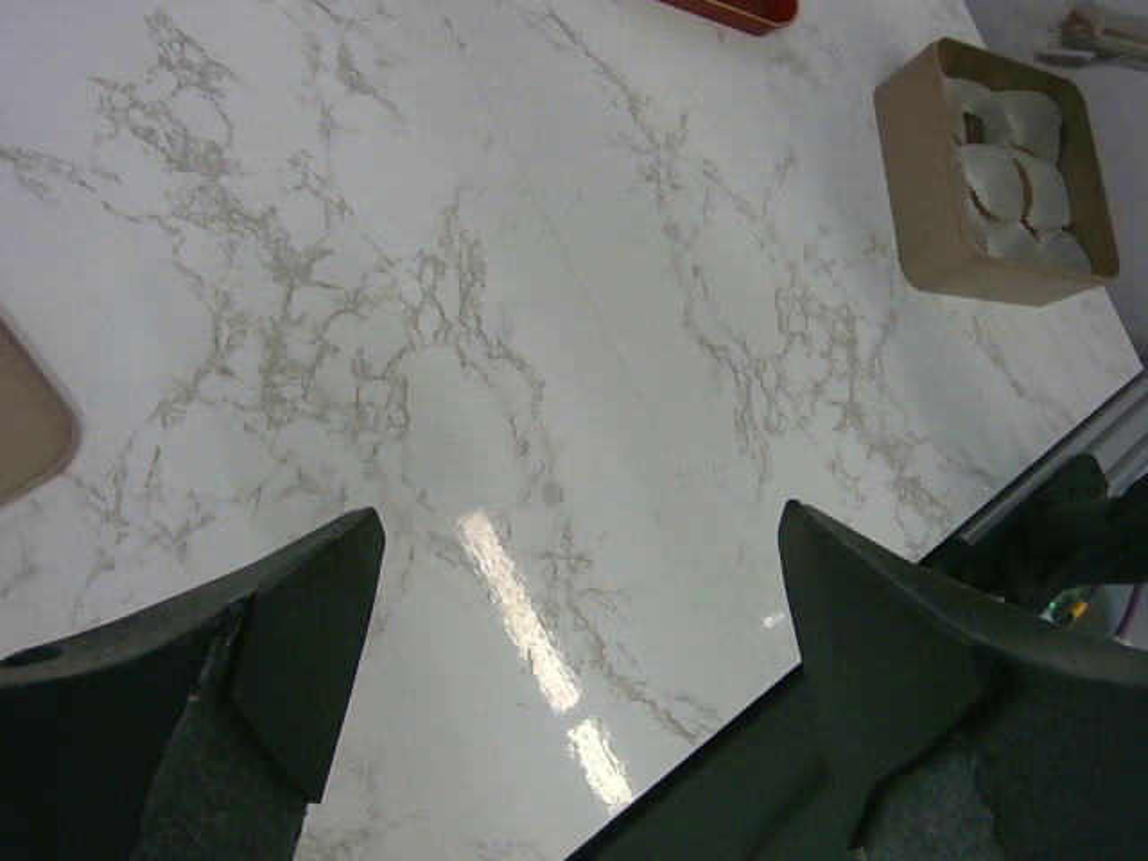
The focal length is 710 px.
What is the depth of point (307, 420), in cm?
34.7
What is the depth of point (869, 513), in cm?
48.4
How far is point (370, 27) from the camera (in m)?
0.40
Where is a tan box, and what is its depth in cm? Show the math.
Location: (942, 260)
Opposite edges: (973, 47), (1016, 302)
Apparent span = √((1016 - 973)² + (302 - 47)²) = 259 px
Real span ≈ 20.3 cm
Distance = focal length × real span / apparent span = 710 × 20.3 / 259 = 55.6 cm
